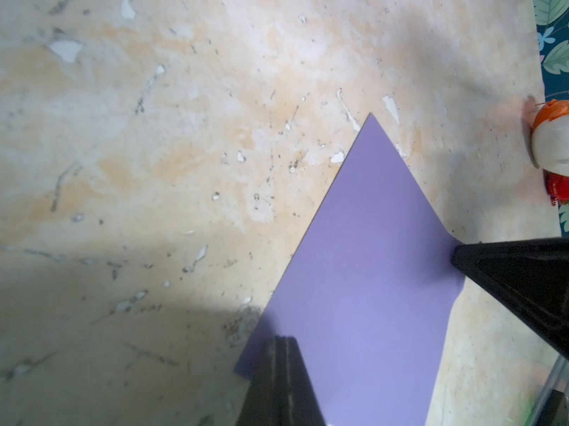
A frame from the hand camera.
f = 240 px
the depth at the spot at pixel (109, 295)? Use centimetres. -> 7.2
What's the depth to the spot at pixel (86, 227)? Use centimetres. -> 7.1
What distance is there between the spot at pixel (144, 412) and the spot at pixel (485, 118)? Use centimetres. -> 32.8
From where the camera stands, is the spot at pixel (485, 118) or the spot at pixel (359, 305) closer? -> spot at pixel (359, 305)
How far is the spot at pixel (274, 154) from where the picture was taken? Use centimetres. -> 10.5
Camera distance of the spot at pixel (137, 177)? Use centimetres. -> 7.8
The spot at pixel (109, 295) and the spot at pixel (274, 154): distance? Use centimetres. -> 7.5
